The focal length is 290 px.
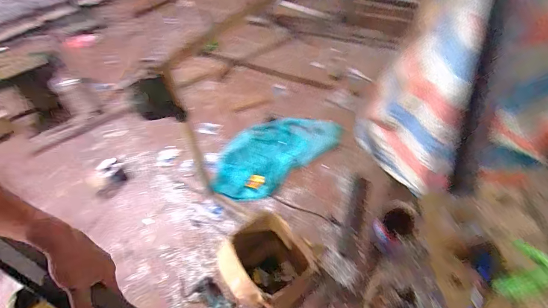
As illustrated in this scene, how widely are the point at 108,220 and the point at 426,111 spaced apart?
1.643 meters

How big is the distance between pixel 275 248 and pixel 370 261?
43.7 cm

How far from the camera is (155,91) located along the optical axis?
1.042 metres

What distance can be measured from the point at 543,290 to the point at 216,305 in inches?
44.46

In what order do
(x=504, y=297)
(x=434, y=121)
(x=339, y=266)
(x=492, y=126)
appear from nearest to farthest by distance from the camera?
(x=504, y=297) < (x=492, y=126) < (x=434, y=121) < (x=339, y=266)

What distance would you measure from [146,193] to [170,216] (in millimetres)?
219

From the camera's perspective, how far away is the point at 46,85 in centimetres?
218.9

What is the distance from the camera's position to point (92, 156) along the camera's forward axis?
188.6cm

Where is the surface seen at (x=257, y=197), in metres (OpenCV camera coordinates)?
(-0.094, 0.244, 1.633)

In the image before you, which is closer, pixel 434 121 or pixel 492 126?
pixel 492 126

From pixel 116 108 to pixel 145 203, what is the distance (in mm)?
819

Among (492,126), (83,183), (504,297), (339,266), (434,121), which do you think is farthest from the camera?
(83,183)

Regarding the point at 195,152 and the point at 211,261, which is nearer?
the point at 211,261

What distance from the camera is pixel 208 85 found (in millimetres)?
2196

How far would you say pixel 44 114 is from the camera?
2.157 m

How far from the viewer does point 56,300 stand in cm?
44.9

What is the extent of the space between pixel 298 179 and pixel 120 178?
3.430 ft

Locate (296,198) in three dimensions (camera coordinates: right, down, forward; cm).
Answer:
(12.8, 24.7, 164.0)

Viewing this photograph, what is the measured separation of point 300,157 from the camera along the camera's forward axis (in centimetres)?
178.9

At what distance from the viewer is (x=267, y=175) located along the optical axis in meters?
1.711

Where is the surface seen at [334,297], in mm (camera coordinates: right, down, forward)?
(250, 589, 1205)

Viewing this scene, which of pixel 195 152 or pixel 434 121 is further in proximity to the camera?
pixel 195 152

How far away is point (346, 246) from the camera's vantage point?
4.697 ft
